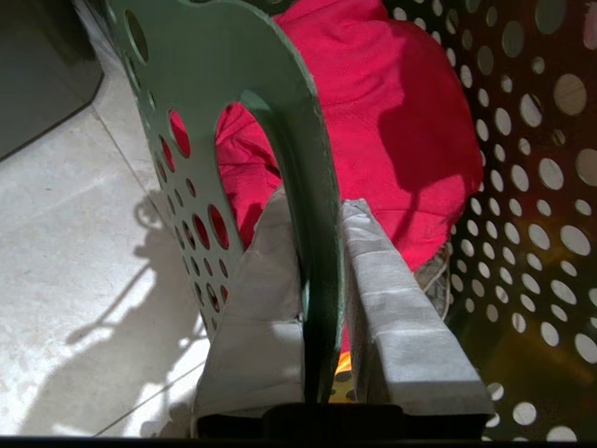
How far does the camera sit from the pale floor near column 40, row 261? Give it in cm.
57.2
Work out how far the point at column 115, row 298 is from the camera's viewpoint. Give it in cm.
59.6
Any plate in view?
No.
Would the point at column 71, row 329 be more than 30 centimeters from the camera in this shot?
Yes.
